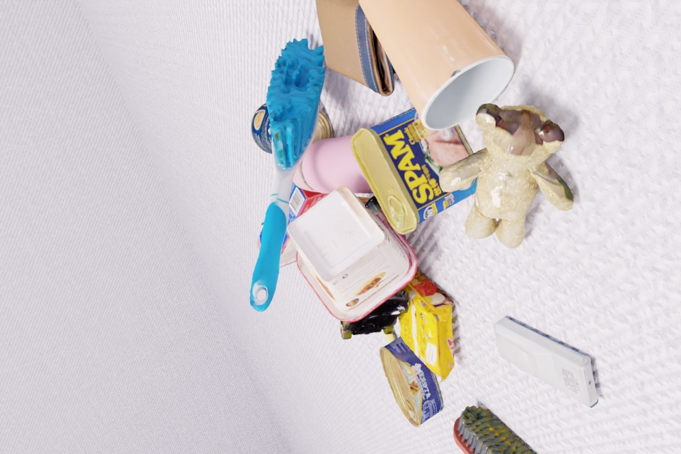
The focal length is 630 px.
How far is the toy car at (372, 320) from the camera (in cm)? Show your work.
Edge pixels: (342, 337), (408, 302)
Physical size ≈ 9.4 cm
Apparent size = √((408 − 342)² + (337 − 302)²) = 75 px
Depth = focal length × physical size / apparent size = 630 × 9.4 / 75 = 79.0 cm
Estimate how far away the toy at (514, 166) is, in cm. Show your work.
Edge pixels: (509, 106), (509, 247)
Physical size ≈ 11.3 cm
Apparent size = 247 − 106 = 141 px
Depth = focal length × physical size / apparent size = 630 × 11.3 / 141 = 50.5 cm
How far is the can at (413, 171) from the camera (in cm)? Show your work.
Edge pixels: (395, 116), (442, 211)
Physical size ≈ 9.8 cm
Apparent size = √((442 − 395)² + (211 − 116)²) = 106 px
Depth = focal length × physical size / apparent size = 630 × 9.8 / 106 = 58.2 cm
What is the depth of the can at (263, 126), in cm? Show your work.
Edge pixels: (251, 133), (328, 113)
Physical size ≈ 10.7 cm
Apparent size = √((328 − 251)² + (133 − 113)²) = 80 px
Depth = focal length × physical size / apparent size = 630 × 10.7 / 80 = 84.3 cm
